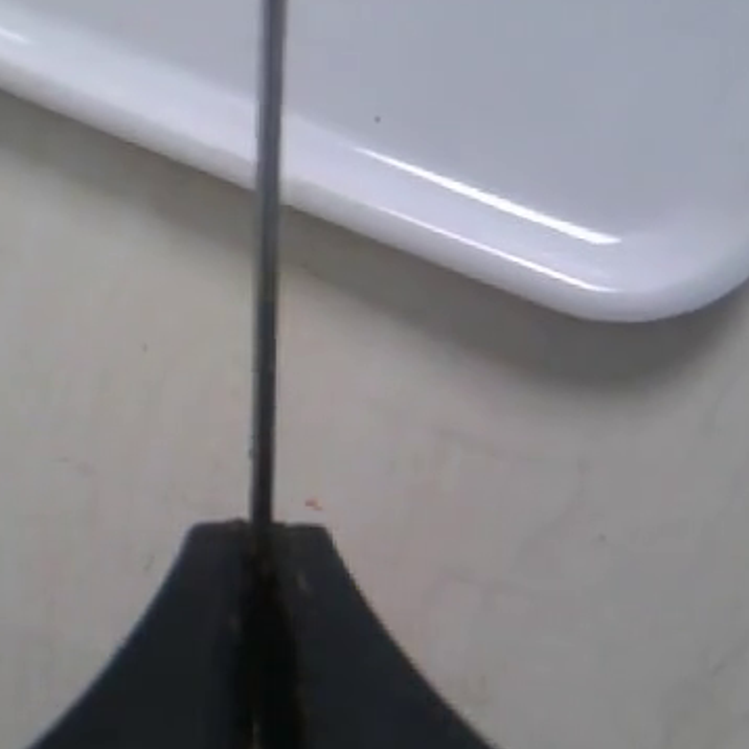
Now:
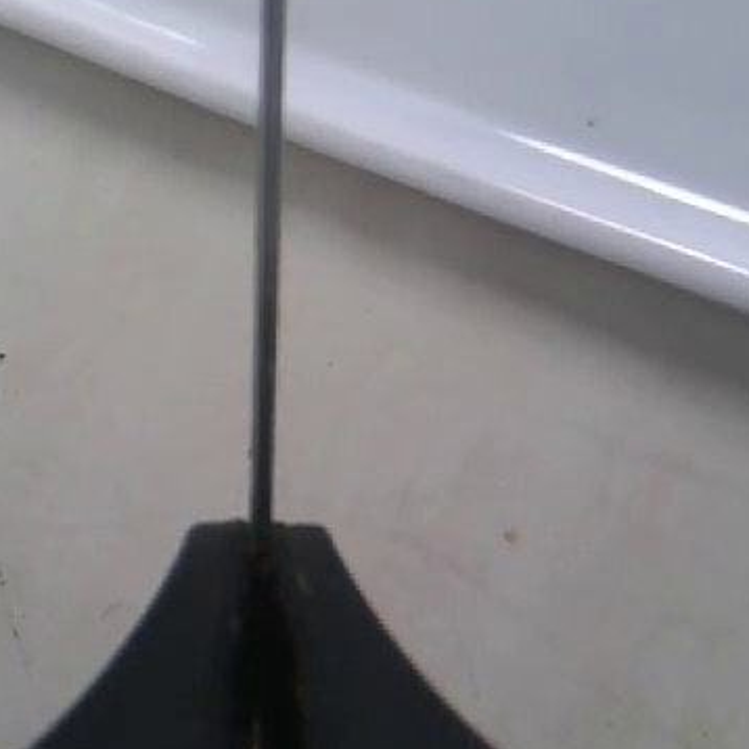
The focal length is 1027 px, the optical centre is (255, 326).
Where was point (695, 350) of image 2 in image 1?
[473, 330]
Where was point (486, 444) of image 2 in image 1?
[291, 420]
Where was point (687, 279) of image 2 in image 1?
[464, 265]
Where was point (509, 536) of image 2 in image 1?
[311, 504]
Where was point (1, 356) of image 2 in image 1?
out of view
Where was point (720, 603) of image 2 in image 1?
[495, 558]
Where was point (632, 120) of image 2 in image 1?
[418, 119]
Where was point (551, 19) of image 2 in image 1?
[346, 24]
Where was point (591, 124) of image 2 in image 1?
[382, 122]
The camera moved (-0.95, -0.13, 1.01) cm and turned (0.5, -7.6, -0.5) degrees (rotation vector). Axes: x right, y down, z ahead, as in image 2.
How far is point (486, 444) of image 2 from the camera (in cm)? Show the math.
Match in image 1: (291, 420)
Lens distortion: small
With the camera's turn undone = (291, 420) rotated by (-0.5, 7.6, 0.5) degrees = (428, 431)
Disparity in x = 428 - 486 = -58 px
Pixels from centre = 428 - 255 = 173 px
Depth = (focal length * move right - pixels from centre * move ahead) / disparity = (1027 * (-0.95) - 173 * 1.01) / (-58) = (-975.65 - 174.73) / (-58) = -1150.38 / (-58) = 19.8 cm
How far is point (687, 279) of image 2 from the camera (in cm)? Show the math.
Match in image 1: (464, 265)
Lens distortion: small
With the camera's turn undone = (464, 265) rotated by (-0.5, 7.6, 0.5) degrees = (611, 274)
Disparity in x = 611 - 687 = -76 px
Pixels from centre = 611 - 255 = 356 px
Depth = (focal length * move right - pixels from centre * move ahead) / disparity = (1027 * (-0.95) - 356 * 1.01) / (-76) = (-975.65 - 359.56) / (-76) = -1335.21 / (-76) = 17.6 cm
